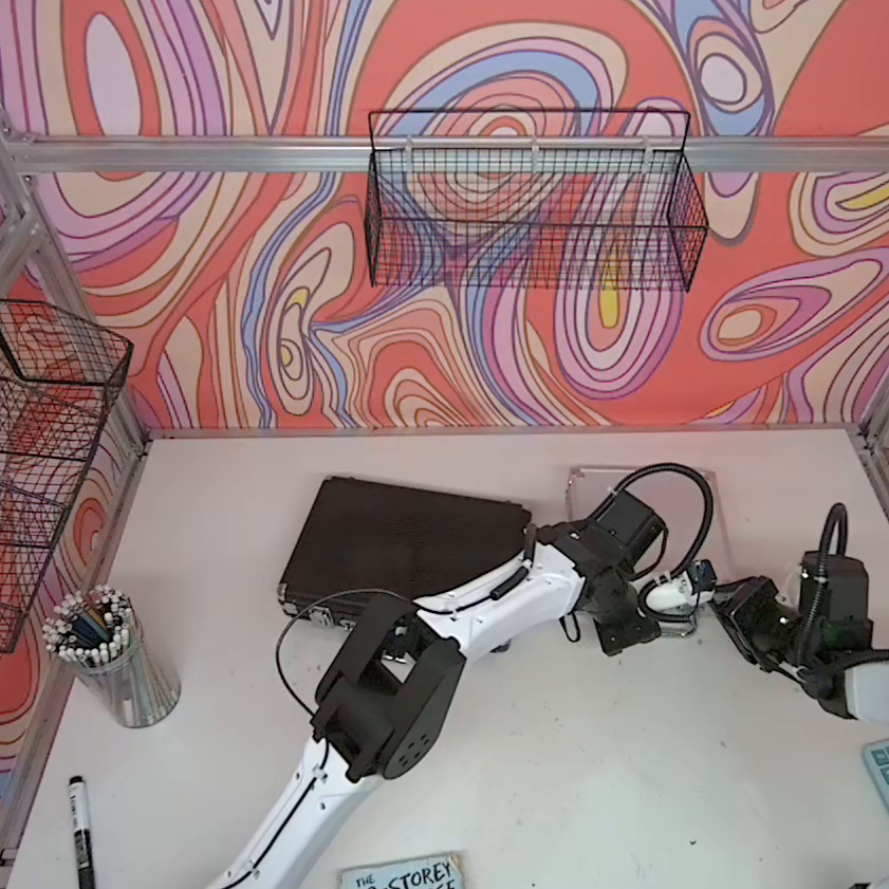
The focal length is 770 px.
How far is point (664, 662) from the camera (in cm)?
97.4
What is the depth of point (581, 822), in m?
0.85
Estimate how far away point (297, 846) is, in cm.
62.6
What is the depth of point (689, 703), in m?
0.94
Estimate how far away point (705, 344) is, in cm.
115.0
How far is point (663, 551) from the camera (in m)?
0.84
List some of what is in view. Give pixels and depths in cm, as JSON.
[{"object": "silver pencil cup", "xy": [107, 647], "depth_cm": 79.0}]
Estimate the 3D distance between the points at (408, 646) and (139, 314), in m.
0.72
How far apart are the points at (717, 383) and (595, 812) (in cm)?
67.6
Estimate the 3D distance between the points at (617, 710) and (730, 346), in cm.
57.1
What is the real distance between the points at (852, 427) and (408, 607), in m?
0.95
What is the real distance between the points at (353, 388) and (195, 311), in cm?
25.0
